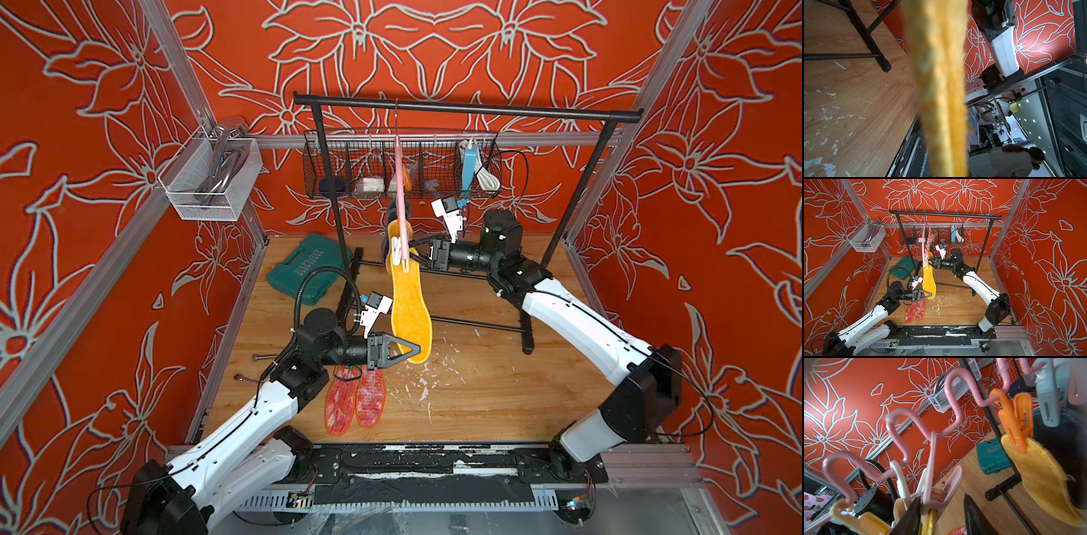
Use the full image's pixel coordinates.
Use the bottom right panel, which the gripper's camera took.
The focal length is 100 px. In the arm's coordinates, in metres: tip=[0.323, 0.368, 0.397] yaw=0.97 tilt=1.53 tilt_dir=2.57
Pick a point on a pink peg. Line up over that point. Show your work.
Pink peg: pixel (953, 480)
Where the gripper would land: (948, 505)
Gap right in the image: about 0.013 m
Gap up in the image: about 0.016 m
Image right, in the arm's axes = (cos(yaw), sin(yaw)) = (cos(0.97), sin(0.97)) = (0.565, 0.825)
Image up, in the arm's axes = (-sin(yaw), cos(yaw)) = (-0.825, 0.565)
Move = gap right * image right + gap up * image up = 0.013 * (0.565, 0.825) + 0.016 * (-0.825, 0.565) = (-0.006, 0.020) m
New position = tip + move = (0.323, 0.368) + (-0.006, 0.020) = (0.317, 0.388) m
Length of the move = sqrt((-0.006)^2 + 0.020^2) = 0.021 m
Lined up before moving (within 0.02 m)? 0.021 >= 0.02, so no
